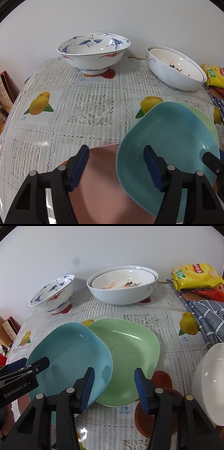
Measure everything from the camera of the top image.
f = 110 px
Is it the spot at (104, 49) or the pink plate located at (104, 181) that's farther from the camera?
The spot at (104, 49)

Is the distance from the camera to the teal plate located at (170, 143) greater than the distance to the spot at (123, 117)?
No

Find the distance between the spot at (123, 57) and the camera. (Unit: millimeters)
Approximately 326 mm

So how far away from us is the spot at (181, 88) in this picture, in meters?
Approximately 0.221 m

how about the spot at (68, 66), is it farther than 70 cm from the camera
No

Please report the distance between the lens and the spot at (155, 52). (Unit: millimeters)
Approximately 276 mm

